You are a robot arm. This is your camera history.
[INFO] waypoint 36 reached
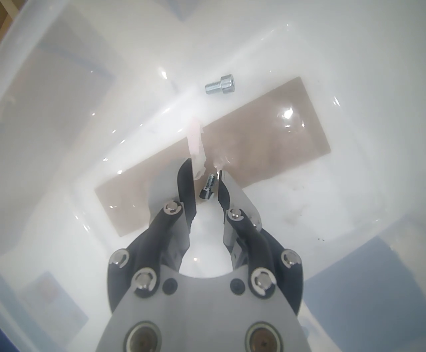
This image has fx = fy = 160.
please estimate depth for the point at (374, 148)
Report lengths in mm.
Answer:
112 mm.
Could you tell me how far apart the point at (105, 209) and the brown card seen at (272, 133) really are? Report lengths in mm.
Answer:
187 mm.
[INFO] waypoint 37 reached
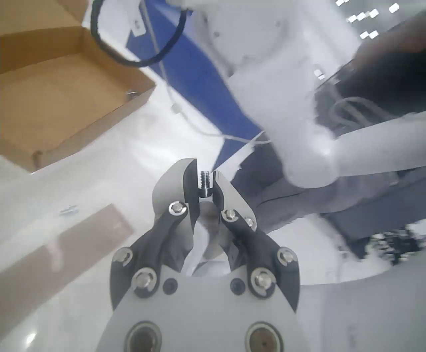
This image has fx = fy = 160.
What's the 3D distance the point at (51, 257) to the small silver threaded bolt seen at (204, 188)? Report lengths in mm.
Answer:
226 mm.
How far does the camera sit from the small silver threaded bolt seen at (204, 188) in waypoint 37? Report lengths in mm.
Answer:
125 mm.
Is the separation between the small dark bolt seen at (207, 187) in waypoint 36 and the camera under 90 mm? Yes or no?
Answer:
No.
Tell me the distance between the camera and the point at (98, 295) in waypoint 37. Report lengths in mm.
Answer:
198 mm.
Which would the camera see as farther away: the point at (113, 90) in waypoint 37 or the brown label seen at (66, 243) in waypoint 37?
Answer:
The point at (113, 90) in waypoint 37.
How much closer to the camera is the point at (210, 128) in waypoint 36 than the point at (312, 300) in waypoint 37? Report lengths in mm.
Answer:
94 mm.
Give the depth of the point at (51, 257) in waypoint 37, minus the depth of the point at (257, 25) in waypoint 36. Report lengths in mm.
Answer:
72 mm.
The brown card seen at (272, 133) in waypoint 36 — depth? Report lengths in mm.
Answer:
125 mm.
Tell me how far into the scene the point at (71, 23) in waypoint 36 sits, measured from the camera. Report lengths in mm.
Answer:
145 mm.
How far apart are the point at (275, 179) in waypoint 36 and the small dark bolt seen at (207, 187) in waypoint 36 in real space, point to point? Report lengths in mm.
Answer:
57 mm.
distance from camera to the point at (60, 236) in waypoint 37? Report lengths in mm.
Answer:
204 mm.
